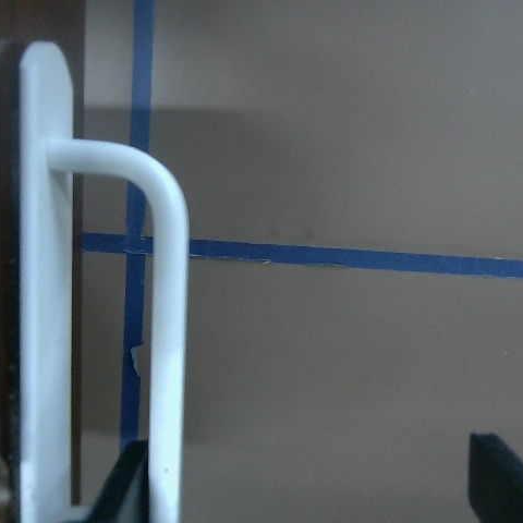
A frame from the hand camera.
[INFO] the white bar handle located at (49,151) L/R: left
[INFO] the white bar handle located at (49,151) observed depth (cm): 12
